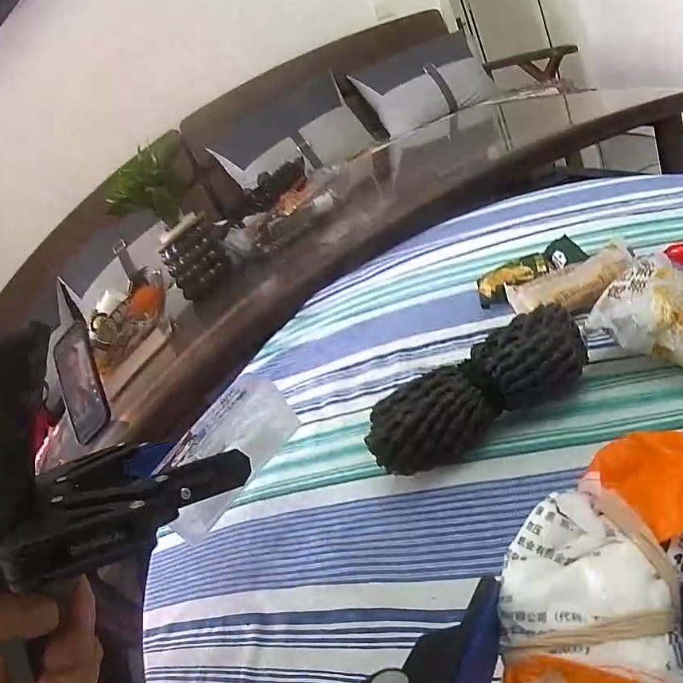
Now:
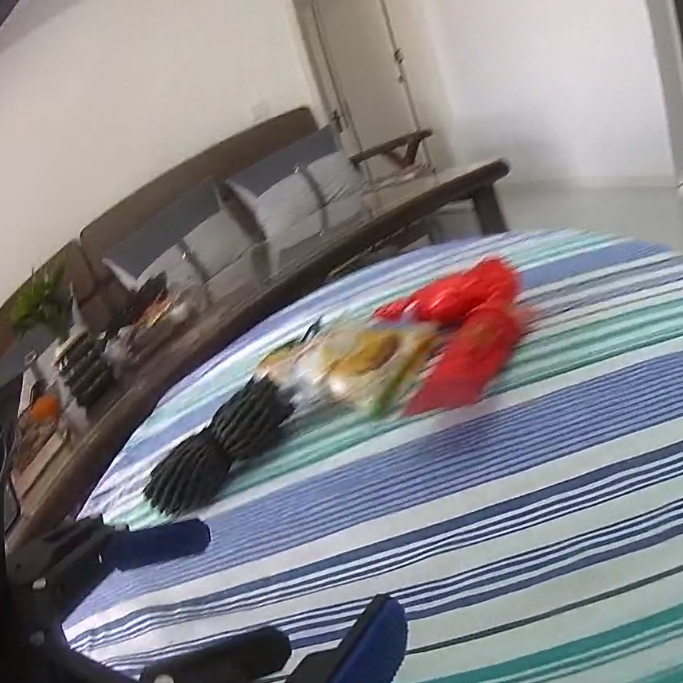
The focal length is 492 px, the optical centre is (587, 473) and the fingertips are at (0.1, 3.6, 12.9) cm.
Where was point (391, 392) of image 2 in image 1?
out of view
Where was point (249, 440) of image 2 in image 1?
[543, 388]
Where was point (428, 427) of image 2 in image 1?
out of view
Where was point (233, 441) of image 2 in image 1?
[518, 388]
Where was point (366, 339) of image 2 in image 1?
out of view
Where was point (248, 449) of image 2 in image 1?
[529, 399]
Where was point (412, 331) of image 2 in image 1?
out of view
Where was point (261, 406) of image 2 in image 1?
[566, 349]
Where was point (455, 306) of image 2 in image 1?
out of view
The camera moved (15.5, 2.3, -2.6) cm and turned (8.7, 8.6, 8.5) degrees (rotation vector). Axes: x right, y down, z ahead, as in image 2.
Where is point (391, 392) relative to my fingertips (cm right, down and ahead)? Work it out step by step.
Match in image 1: out of view, so can't triangulate
Depth ~ 27.7 cm
Right of the camera ~ -11.8 cm
Down from the camera ~ -4.9 cm
From the fingertips = (right, down, depth) - fingertips = (-11.8, -4.9, 27.7) - (0.1, 3.6, 12.9) = (-11.9, -8.5, 14.8) cm
Between the fingers? no
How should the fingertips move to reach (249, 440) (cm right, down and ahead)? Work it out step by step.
Match in image 1: (543, 388)
Lens distortion: too large to triangulate
Depth ~ 25.9 cm
Right of the camera ~ -21.6 cm
Down from the camera ~ -2.2 cm
From the fingertips = (right, down, depth) - fingertips = (-21.6, -2.2, 25.9) - (0.1, 3.6, 12.9) = (-21.7, -5.8, 13.0) cm
Between the fingers? no
